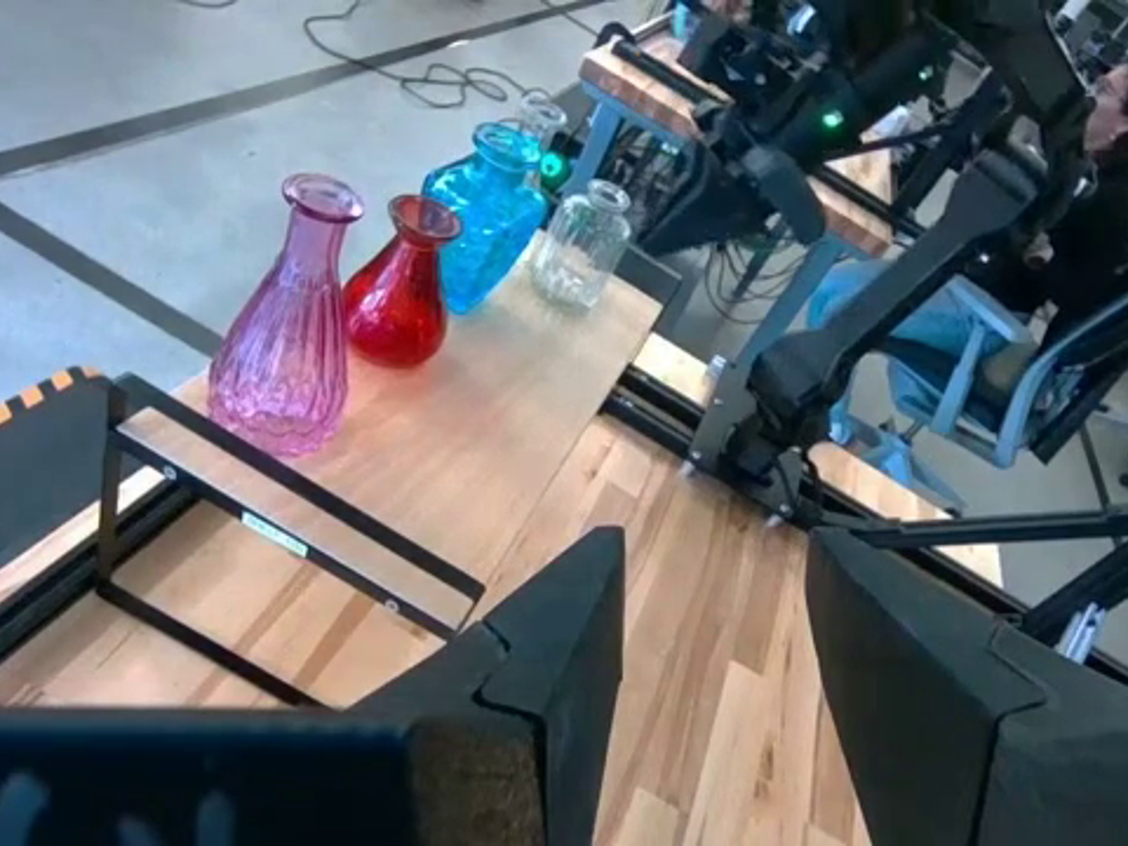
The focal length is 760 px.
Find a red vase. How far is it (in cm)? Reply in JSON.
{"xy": [395, 294], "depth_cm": 46.8}
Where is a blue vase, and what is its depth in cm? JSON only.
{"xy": [478, 186], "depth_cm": 50.5}
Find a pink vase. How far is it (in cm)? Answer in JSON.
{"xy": [280, 360], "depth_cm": 38.3}
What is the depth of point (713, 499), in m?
0.788
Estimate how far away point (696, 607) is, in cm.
67.6
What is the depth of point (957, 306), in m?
1.929
